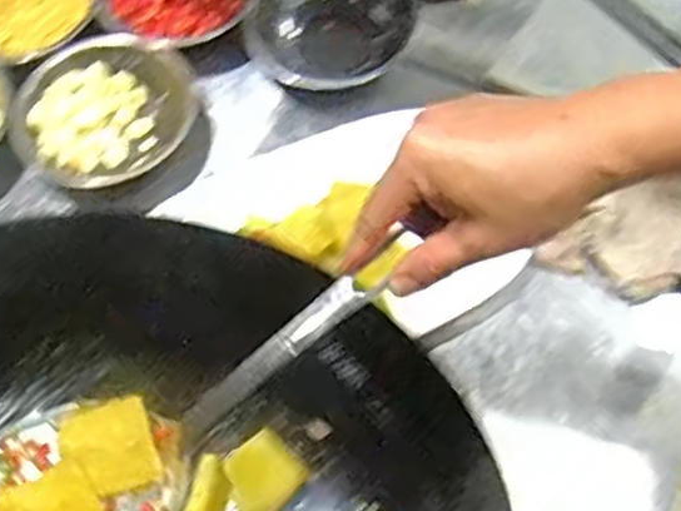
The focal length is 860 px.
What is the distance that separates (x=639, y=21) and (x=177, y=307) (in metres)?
0.57

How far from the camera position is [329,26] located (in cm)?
83.5

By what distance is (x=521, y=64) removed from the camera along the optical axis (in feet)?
2.80

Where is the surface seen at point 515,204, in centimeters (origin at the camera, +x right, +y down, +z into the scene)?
(8.1, -2.4, 40.8)

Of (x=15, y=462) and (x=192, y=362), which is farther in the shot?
(x=192, y=362)

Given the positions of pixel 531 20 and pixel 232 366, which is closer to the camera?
pixel 232 366

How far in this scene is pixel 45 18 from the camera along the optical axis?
856 millimetres

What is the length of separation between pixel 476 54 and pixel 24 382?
1.747 feet

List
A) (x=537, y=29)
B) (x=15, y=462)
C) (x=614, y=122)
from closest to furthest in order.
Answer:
(x=614, y=122), (x=15, y=462), (x=537, y=29)

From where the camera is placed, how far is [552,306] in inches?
29.12

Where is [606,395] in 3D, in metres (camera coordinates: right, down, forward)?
(0.212, 0.111, 0.719)

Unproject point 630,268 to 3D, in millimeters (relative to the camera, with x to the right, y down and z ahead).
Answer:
(241, 10, 744)

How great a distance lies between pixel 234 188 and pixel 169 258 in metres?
0.23

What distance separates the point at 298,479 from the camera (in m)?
0.55

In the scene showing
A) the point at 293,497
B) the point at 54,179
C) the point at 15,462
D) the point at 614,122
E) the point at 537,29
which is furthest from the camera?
the point at 537,29

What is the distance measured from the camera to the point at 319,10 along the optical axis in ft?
2.73

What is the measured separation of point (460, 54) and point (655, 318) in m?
0.31

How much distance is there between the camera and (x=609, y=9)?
0.88 meters

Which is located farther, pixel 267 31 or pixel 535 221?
pixel 267 31

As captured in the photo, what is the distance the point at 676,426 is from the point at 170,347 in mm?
403

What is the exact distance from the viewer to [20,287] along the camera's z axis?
0.56 meters

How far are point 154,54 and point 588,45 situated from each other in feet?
1.40

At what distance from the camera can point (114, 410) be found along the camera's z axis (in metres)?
0.48
